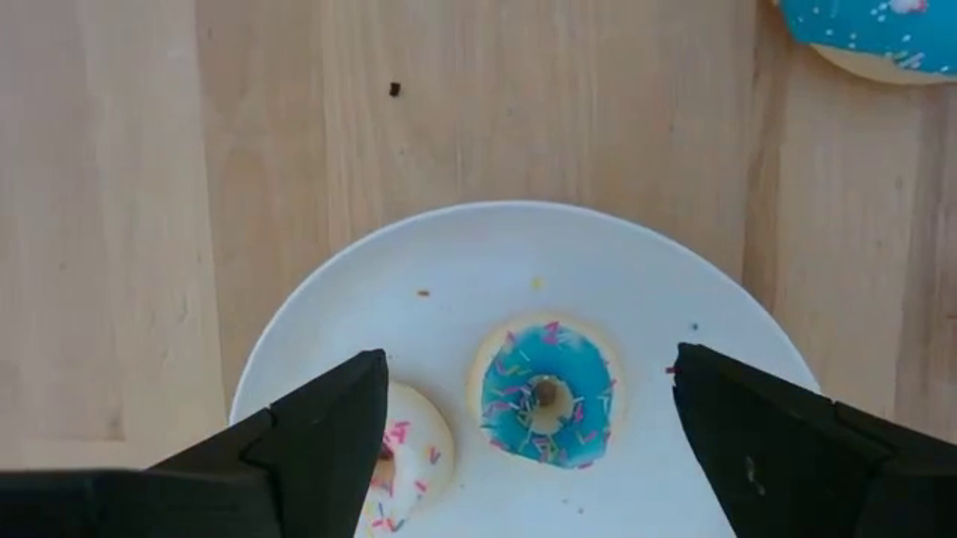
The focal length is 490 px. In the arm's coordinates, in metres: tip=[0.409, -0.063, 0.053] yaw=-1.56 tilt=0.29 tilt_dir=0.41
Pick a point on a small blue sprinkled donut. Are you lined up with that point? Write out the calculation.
Small blue sprinkled donut: pixel (543, 390)
Going straight down, the gripper lands at: (530, 330)
Error right in the image: about 0.004 m
Error up in the image: about -0.021 m
Image right, in the arm's axes = (cos(yaw), sin(yaw)) = (cos(-1.56), sin(-1.56)) = (0.011, -1.000)
Image up, in the arm's axes = (-sin(yaw), cos(yaw)) = (1.000, 0.011)
Move = error right * image right + error up * image up = 0.004 * (0.011, -1.000) + (-0.021) * (1.000, 0.011) = (-0.021, -0.004) m
New position = tip + move = (0.409, -0.063) + (-0.021, -0.004) = (0.388, -0.067) m
Length of the move = sqrt((-0.021)^2 + (-0.004)^2) = 0.021 m
Lined up (within 0.02 m)? 0.021 >= 0.02, so no
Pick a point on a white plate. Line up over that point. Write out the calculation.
White plate: pixel (506, 259)
Going straight down, the gripper lands at: (530, 330)
Error right in the image: about -0.009 m
Error up in the image: about 0.020 m
Image right, in the arm's axes = (cos(yaw), sin(yaw)) = (cos(-1.56), sin(-1.56)) = (0.011, -1.000)
Image up, in the arm's axes = (-sin(yaw), cos(yaw)) = (1.000, 0.011)
Move = error right * image right + error up * image up = -0.009 * (0.011, -1.000) + 0.020 * (1.000, 0.011) = (0.020, 0.009) m
New position = tip + move = (0.409, -0.063) + (0.020, 0.009) = (0.429, -0.054) m
Length of the move = sqrt(0.020^2 + 0.009^2) = 0.022 m
Lined up already (within 0.02 m)? 0.022 >= 0.02, so no
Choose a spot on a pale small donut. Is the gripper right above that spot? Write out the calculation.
Pale small donut: pixel (413, 475)
Going straight down, the gripper lands at: (530, 330)
Error right in the image: about -0.037 m
Error up in the image: about -0.049 m
Image right, in the arm's axes = (cos(yaw), sin(yaw)) = (cos(-1.56), sin(-1.56)) = (0.011, -1.000)
Image up, in the arm's axes = (-sin(yaw), cos(yaw)) = (1.000, 0.011)
Move = error right * image right + error up * image up = -0.037 * (0.011, -1.000) + (-0.049) * (1.000, 0.011) = (-0.049, 0.036) m
New position = tip + move = (0.409, -0.063) + (-0.049, 0.036) = (0.360, -0.027) m
Length of the move = sqrt((-0.049)^2 + 0.036^2) = 0.061 m
Lined up (within 0.02 m)? 0.061 >= 0.02, so no
